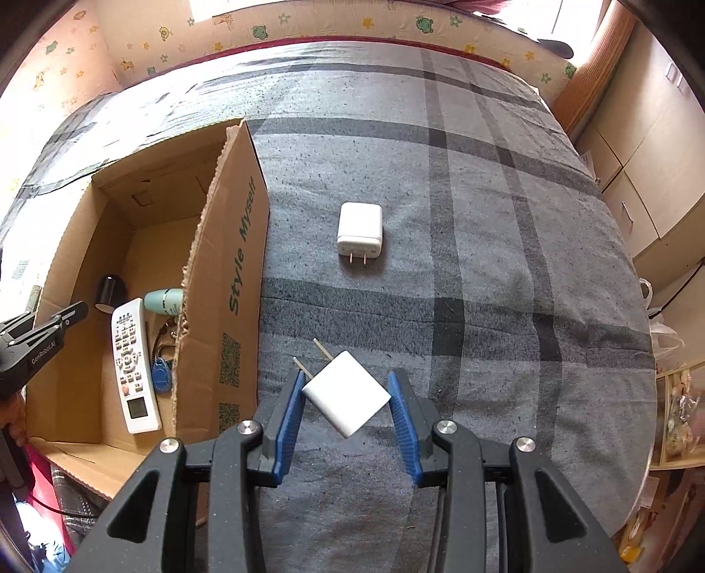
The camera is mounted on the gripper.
Operator: Hey, how wide's the small white plug adapter near (343, 390)?
Robot: 2.8 cm
Operator: Check whether the width of the white charger near (361, 219) is under 3 cm.
Robot: no
Operator: Based on this photo, what's the distance between the remote near (131, 353) and the white charger near (361, 219)?
Robot: 26.7 cm
Operator: Looking at this photo, what's the depth of the grey plaid bedspread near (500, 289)?
Robot: 24.0 cm
Operator: closer one? the box / the remote
Robot: the remote
